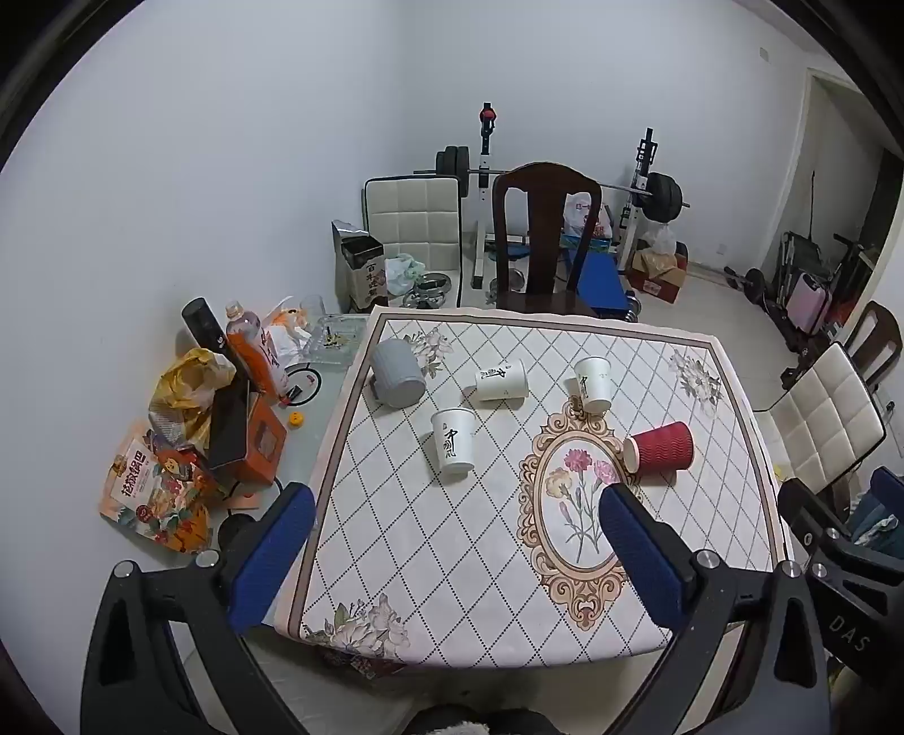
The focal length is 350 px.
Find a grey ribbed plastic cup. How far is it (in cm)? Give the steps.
Location: (396, 374)
Opposite edges: (382, 341), (407, 407)
Size in pixels = sqrt((407 - 382)**2 + (407 - 341)**2) = 71 px
Real size ~ 13.0 cm
Depth = focal length * real size / size in pixels = 350 * 13.0 / 71 = 64.1 cm
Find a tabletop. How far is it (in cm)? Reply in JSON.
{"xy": [430, 566], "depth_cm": 45.1}
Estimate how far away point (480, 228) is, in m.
2.246
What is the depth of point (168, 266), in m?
0.425
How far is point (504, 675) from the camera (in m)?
0.393
